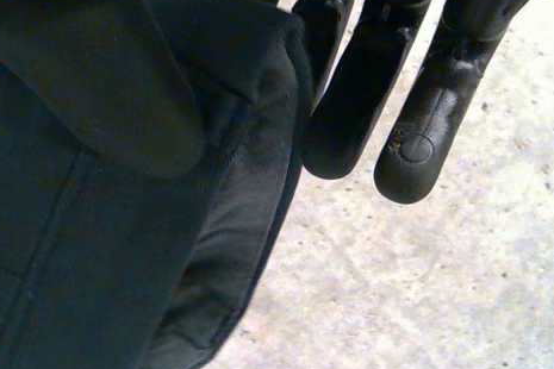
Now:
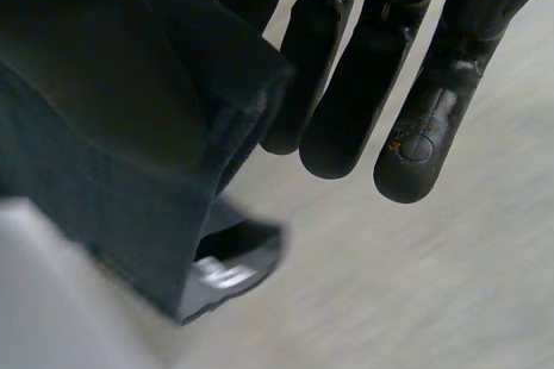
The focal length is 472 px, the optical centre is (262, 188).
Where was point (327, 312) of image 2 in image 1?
[281, 231]
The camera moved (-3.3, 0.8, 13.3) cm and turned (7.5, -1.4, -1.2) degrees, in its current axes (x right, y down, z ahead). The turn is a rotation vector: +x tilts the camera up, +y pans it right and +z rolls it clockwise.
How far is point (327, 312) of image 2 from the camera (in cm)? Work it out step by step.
In image 1: (281, 231)
Lens distortion: small
With the camera's turn undone = (281, 231) rotated by (-7.5, 1.4, 1.2) degrees = (292, 295)
Parallax in x = 292 - 327 = -35 px
Pixels from centre = 292 - 262 = 30 px
Depth = (focal length * move right - pixels from centre * move ahead) / parallax = (472 * (-3.3) - 30 * 13.3) / (-35) = (-1557.6 - 399) / (-35) = -1956.6 / (-35) = 55.9 cm
